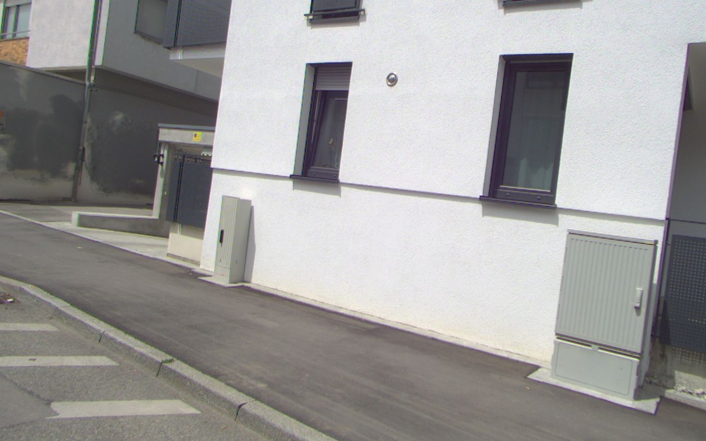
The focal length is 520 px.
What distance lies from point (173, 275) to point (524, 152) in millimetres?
5298

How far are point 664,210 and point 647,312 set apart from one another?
1.01 m

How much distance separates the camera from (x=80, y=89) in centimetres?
1513

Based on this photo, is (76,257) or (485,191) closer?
(485,191)

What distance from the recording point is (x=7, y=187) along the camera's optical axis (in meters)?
14.1

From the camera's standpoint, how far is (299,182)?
7400 millimetres

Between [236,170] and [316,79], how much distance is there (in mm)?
1862

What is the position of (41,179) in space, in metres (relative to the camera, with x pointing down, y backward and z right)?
(-1.09, -14.69, -8.33)

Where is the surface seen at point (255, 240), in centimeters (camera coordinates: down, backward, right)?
(28, -790, -145)

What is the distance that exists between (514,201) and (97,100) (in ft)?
45.1

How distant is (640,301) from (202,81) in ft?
53.0

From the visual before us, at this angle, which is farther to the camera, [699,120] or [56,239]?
[56,239]

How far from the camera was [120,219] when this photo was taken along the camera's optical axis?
12424 millimetres

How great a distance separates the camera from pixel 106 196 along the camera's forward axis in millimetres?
16136

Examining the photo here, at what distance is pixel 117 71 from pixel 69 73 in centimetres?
216

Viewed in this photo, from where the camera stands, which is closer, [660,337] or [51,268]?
[660,337]

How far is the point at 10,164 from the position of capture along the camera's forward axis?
46.0 feet

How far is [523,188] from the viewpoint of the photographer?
19.2 feet

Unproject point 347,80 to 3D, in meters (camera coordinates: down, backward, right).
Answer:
(-1.86, -7.18, -0.06)

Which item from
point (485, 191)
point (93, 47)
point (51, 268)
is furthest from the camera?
point (93, 47)

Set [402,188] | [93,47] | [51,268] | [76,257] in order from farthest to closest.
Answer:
[93,47] > [76,257] > [51,268] > [402,188]

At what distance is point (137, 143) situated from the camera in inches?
656

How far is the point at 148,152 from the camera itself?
668 inches
